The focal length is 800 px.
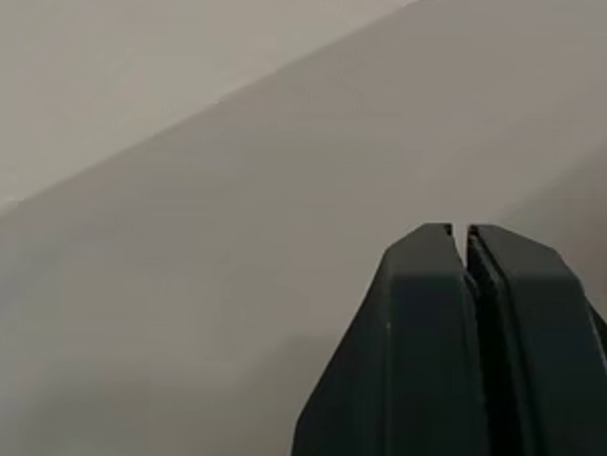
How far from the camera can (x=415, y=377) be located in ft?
0.21

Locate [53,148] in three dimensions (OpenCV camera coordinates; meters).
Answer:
(-0.061, -0.020, 0.204)

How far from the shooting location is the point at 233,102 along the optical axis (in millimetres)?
221

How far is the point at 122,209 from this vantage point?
0.614 feet

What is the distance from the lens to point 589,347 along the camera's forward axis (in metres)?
0.07

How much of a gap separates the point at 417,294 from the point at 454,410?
1.5cm

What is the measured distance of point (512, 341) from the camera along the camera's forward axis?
0.07 m

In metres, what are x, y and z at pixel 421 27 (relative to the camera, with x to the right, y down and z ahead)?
(0.039, -0.066, 0.258)

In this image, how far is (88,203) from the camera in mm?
189

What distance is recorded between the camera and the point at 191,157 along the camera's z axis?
0.20m

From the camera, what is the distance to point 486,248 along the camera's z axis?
8.5cm

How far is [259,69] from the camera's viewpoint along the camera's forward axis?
23.4 cm

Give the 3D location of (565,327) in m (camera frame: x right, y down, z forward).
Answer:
(0.023, 0.009, 0.068)
